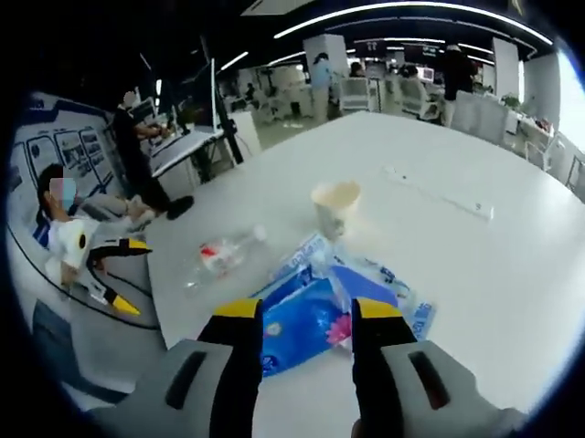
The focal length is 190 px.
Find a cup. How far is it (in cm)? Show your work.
Location: (334, 200)
Endpoints: (335, 185), (339, 236)
Span in pixels = √((339 - 335)² + (236 - 185)²) = 51 px
Actual span ≈ 8.2 cm
Distance from the camera = focal length · actual span / span in pixels = 190 · 8.2 / 51 = 30.5 cm
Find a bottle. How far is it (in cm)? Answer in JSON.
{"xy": [222, 255], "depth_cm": 28.0}
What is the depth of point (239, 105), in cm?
423.4
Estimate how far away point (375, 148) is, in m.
0.573
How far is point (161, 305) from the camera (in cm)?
26.5
